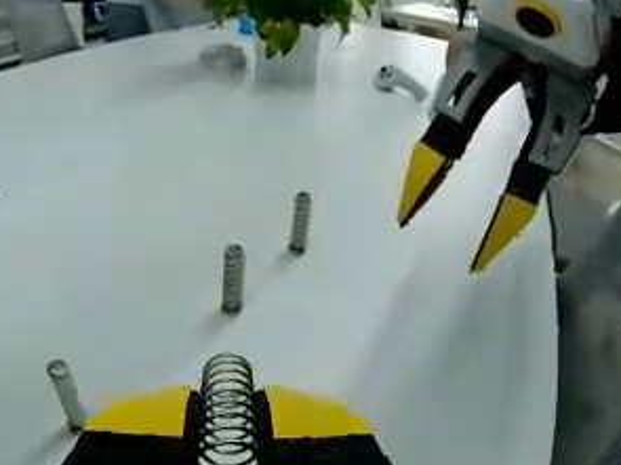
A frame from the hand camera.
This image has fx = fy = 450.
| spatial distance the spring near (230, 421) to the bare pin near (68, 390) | 142 millimetres. |
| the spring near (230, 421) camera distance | 108 millimetres. |
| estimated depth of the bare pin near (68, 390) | 198 millimetres. |
